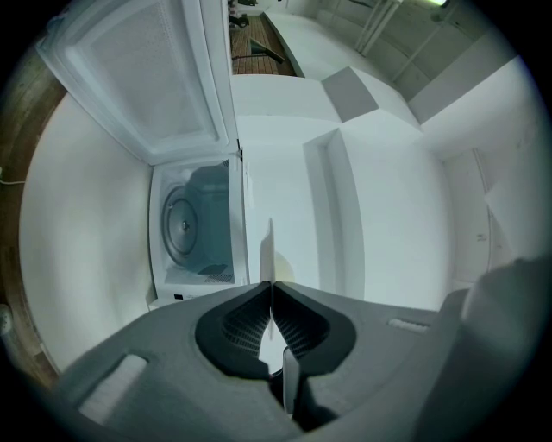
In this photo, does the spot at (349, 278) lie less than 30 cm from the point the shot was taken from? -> Nope.
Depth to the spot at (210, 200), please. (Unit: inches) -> About 21 in.
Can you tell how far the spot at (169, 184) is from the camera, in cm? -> Depth: 29 cm.
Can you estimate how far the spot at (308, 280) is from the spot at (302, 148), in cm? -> About 76 cm.
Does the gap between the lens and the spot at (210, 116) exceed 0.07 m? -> Yep.
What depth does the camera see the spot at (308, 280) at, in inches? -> The camera is 25 in from the spot at (308, 280).
